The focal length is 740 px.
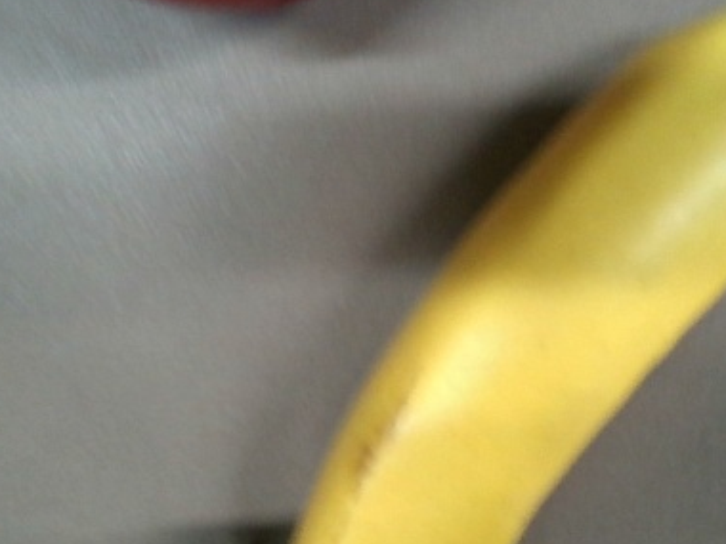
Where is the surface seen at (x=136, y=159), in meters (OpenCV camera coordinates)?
(-0.043, -0.021, 0.148)

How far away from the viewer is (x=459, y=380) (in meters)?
0.114

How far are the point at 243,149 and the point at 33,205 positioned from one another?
0.142 feet

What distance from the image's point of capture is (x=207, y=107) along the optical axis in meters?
0.146

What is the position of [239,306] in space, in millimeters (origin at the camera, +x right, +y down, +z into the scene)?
(-25, 7, 151)

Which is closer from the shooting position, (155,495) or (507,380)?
(507,380)

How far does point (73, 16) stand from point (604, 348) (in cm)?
11.3

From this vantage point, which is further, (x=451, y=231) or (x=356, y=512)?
(x=451, y=231)

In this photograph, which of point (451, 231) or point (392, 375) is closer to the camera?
point (392, 375)

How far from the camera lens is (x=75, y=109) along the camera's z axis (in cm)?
14.8

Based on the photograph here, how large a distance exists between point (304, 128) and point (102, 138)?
0.128 ft

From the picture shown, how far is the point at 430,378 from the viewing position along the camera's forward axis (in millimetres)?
116

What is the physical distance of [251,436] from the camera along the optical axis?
155 mm

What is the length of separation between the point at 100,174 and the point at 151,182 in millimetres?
10

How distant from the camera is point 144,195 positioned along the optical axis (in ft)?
0.489

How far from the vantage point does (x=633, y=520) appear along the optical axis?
153 millimetres

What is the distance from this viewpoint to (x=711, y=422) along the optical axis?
148mm

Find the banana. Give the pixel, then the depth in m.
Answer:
[555,344], 0.111 m
